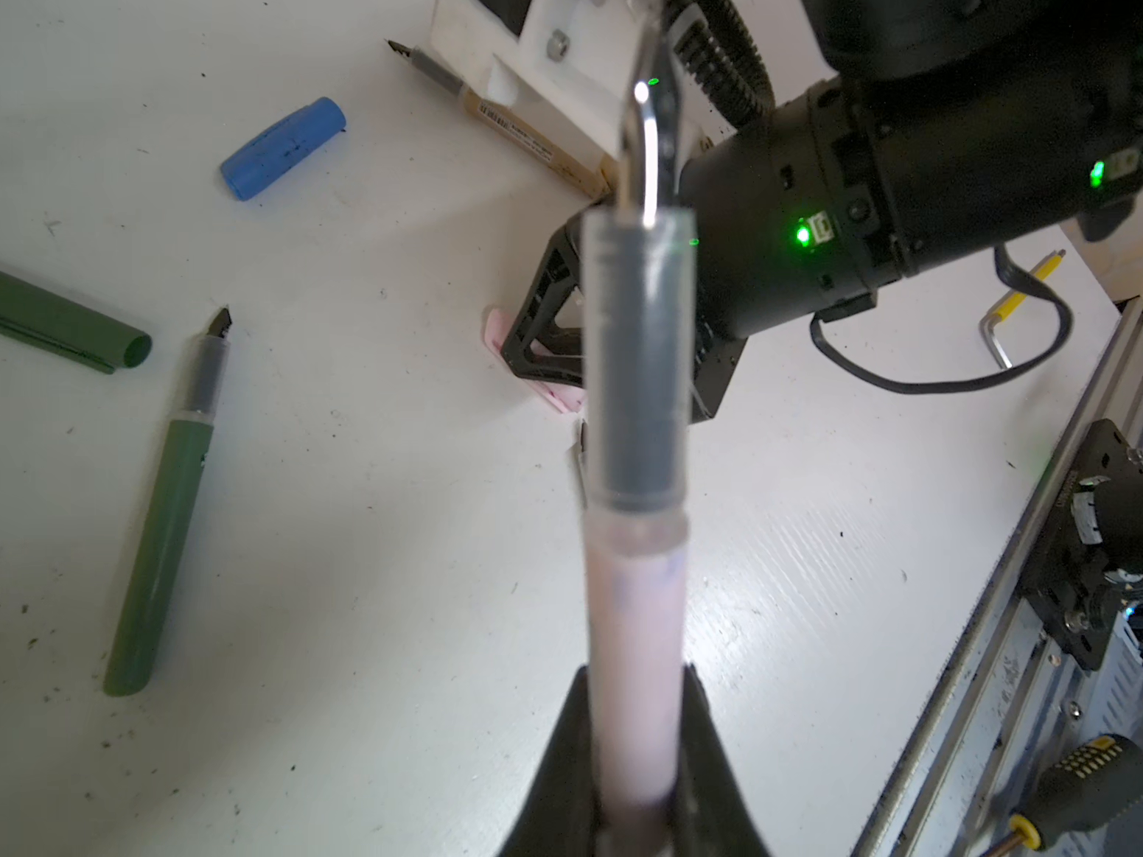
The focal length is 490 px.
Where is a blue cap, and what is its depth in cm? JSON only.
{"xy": [284, 148], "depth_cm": 20.6}
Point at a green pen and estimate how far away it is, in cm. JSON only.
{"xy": [162, 524], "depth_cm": 15.9}
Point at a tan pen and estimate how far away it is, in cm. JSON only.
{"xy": [527, 141], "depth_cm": 25.9}
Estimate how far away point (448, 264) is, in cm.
23.1
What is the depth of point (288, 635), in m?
0.171
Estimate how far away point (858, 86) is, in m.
0.117
